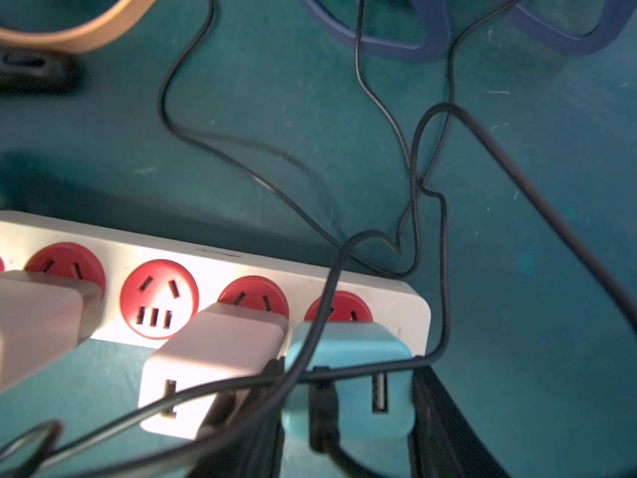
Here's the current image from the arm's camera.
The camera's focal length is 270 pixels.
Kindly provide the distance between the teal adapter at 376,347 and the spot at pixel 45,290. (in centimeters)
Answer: 13.8 centimeters
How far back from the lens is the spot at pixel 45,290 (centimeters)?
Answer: 12.2 centimeters
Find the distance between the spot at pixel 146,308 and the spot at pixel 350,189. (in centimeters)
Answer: 12.4 centimeters
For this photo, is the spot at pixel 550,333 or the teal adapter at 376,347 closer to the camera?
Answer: the teal adapter at 376,347
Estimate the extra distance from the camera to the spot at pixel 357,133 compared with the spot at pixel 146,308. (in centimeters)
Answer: 3.8 centimeters
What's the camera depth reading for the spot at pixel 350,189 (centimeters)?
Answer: 17.2 centimeters
